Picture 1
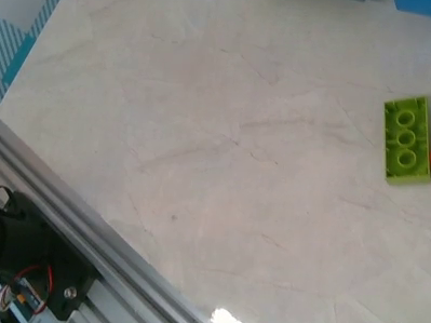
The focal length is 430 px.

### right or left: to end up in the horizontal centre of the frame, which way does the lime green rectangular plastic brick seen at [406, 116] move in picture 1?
left

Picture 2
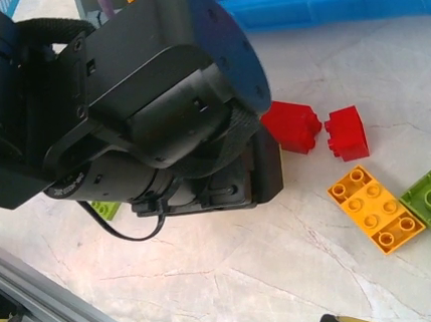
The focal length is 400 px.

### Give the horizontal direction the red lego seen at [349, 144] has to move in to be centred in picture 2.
left

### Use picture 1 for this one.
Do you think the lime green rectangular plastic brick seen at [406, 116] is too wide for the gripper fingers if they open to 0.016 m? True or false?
true

